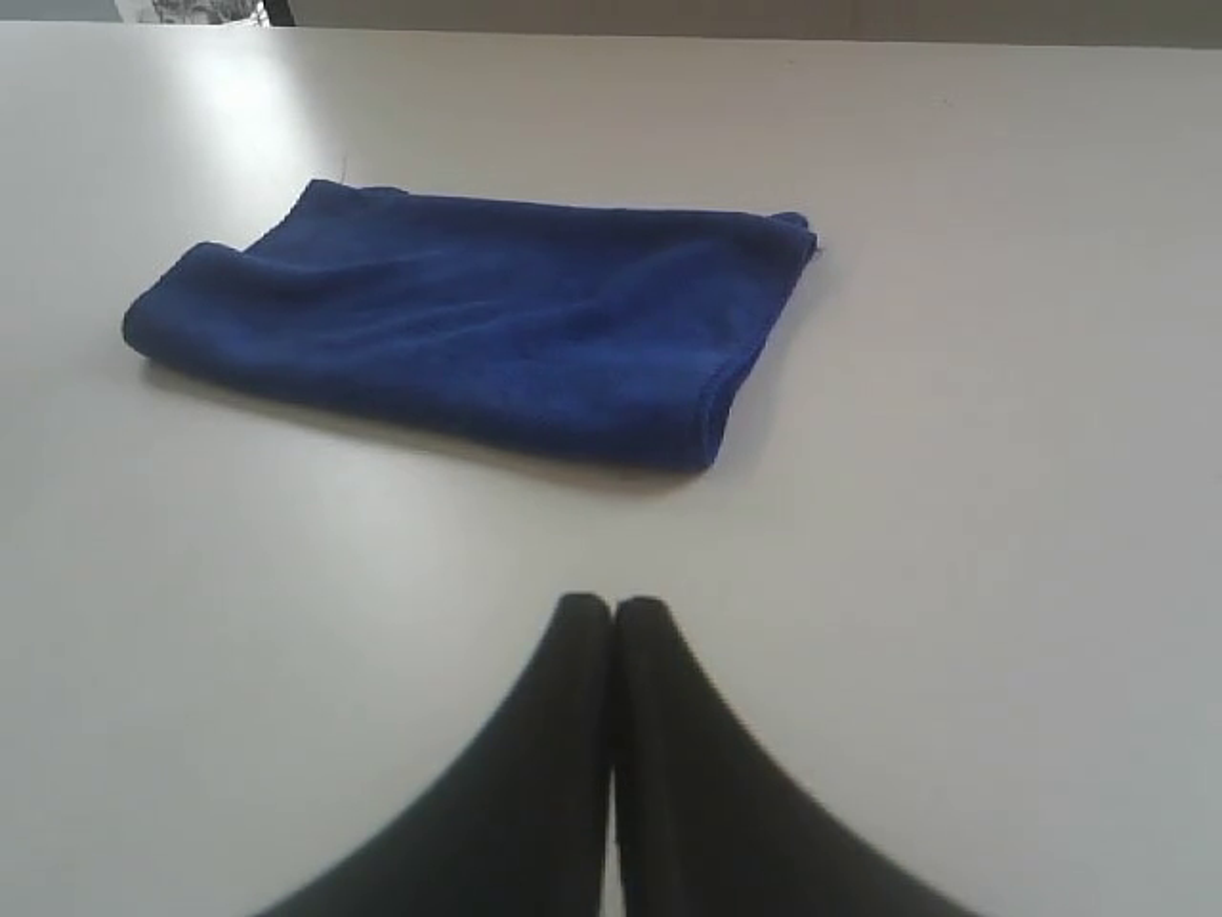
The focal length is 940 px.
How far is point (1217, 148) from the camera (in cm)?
47.7
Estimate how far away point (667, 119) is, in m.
0.601
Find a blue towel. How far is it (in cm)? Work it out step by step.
Location: (478, 325)
Endpoints: (133, 301), (764, 345)
Apparent span = sqrt((764 - 133)^2 + (345 - 301)^2) = 633 px
Physical span ≈ 29.7 cm
Distance = focal length * physical span / apparent span = 940 * 29.7 / 633 = 44.1 cm
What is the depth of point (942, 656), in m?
0.277
